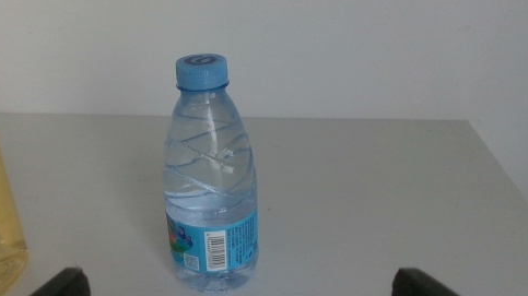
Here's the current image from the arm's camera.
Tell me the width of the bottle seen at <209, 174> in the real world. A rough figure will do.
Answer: 6 centimeters
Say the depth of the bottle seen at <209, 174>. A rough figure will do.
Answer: 31 centimeters
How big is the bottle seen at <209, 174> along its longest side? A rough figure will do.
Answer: 16 centimeters
